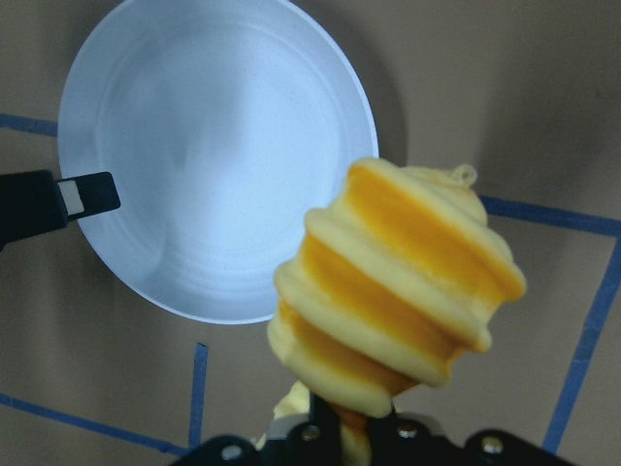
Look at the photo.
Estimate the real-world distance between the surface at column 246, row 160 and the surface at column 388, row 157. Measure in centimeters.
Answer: 8.7 centimetres
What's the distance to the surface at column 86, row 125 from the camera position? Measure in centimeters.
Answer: 28.5 centimetres
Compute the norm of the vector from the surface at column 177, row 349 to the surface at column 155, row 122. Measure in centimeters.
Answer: 15.9 centimetres
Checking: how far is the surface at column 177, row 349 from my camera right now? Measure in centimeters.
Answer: 32.6 centimetres
